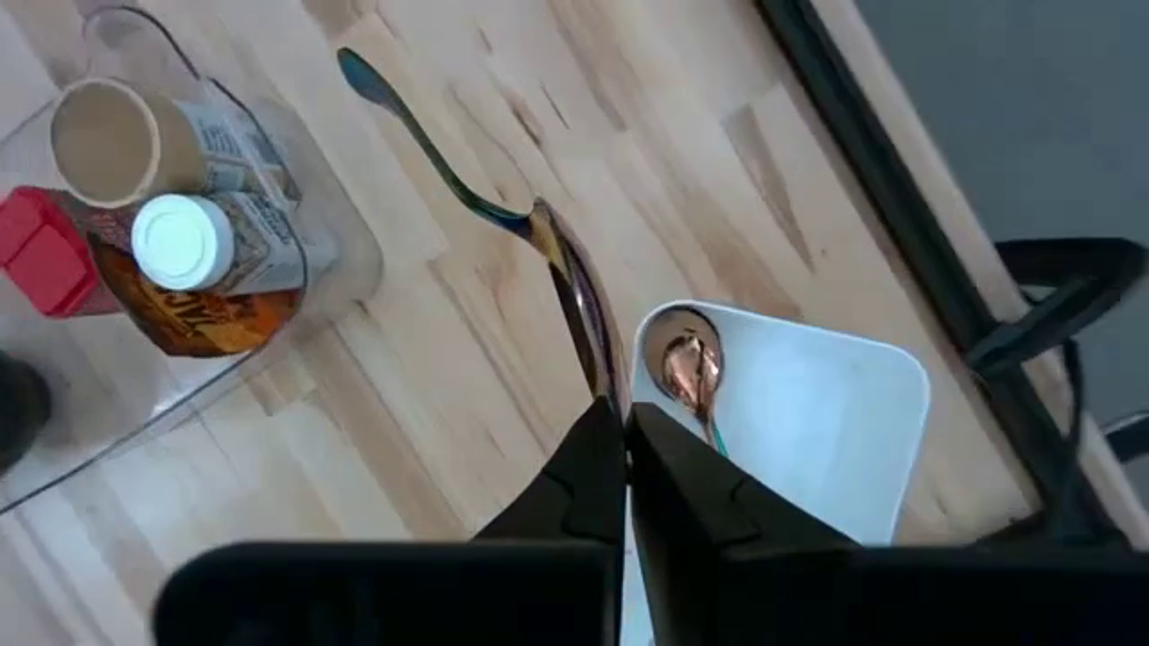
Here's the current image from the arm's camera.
Query: Does a band rising from the image's bottom edge touch the white-capped bottle @ (185,243) before it touches the paper cup?
Result: Yes.
Query: If the robot turned its wrist camera as little as possible so that the paper cup just slipped out of view, would it turn right or left?
Result: Right.
Query: For the paper cup to come late in a sideways sweep across the picture, which side should the sweep start on, left or right?
Result: Right.
